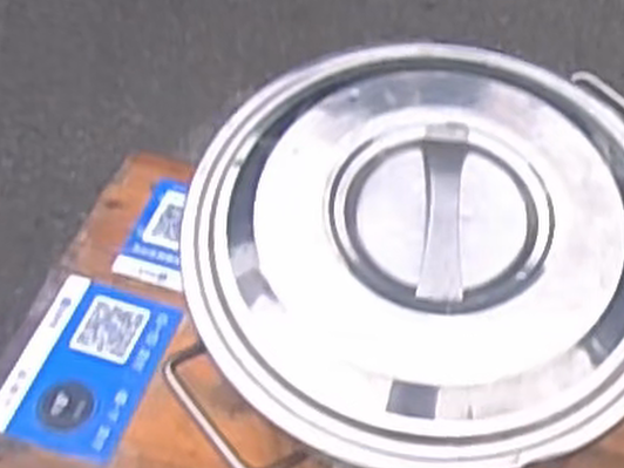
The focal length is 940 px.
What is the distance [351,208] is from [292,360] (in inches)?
4.25

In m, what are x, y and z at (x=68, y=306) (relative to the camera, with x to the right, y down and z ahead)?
(-0.231, 0.069, 0.940)

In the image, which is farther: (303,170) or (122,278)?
(122,278)

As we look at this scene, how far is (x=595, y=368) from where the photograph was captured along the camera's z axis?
1.744ft

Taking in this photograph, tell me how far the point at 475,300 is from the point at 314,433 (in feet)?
0.40

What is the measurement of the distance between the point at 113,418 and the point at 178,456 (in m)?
0.07

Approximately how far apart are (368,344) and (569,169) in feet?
0.59

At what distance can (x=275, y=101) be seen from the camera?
0.64 m

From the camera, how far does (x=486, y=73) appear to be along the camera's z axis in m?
0.65

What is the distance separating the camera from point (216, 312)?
56.0cm

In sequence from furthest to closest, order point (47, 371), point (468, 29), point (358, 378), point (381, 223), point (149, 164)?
point (468, 29) → point (149, 164) → point (47, 371) → point (381, 223) → point (358, 378)

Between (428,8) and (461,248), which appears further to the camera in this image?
(428,8)

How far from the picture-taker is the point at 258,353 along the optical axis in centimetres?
53.6

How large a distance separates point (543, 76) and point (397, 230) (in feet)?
0.57

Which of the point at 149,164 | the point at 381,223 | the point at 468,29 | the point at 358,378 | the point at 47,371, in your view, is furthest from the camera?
the point at 468,29

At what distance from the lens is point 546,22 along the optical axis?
7.193 feet

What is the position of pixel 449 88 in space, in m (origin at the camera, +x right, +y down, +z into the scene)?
(0.094, -0.100, 0.637)

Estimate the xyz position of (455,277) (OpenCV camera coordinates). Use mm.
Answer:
(85, 26, 556)

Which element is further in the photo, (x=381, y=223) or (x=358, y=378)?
(x=381, y=223)

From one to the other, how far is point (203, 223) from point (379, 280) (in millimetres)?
117

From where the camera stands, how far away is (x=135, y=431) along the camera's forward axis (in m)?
0.87

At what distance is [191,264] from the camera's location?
579mm

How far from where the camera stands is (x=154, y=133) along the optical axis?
2048 millimetres
